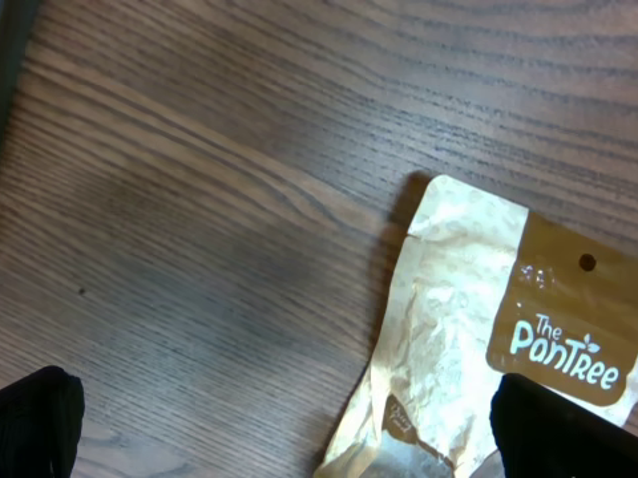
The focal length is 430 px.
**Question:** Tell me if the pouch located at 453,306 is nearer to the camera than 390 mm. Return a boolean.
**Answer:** true

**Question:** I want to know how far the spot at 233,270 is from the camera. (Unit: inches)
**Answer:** 8.0 in

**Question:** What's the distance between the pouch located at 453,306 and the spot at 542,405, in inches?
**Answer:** 3.8 in

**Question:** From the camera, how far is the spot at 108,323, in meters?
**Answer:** 0.204 m

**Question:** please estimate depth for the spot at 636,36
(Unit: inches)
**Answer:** 7.5 in

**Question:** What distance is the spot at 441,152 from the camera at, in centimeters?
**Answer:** 19.7 cm

